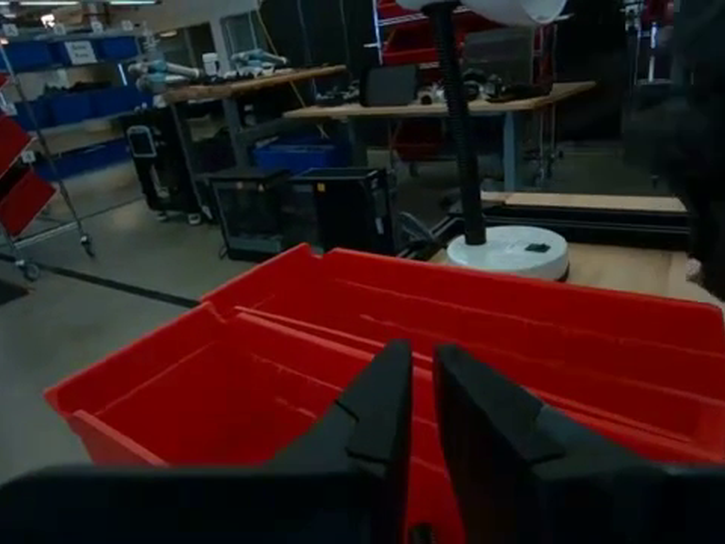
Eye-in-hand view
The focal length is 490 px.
> What distance separates the spot at 135,102 from the camera? A rough figure will do.
Estimated at 4.3m.
> Taking 0.12m as the threshold, is the spot at 710,67 beyond it from the camera? True or false?
True
> Is the spot at 635,250 more than 0.94m from where the picture was taken? True or false?
False
> From the camera's point of view, is the spot at 385,106 or the spot at 21,224 farther away?
The spot at 21,224 lies farther out.
> Could you check if the spot at 549,322 is closer to the camera than 0.12m? True or false?
False
> Distance of the spot at 254,103 from the lens? A rough figure will do.
The depth is 3.7m.
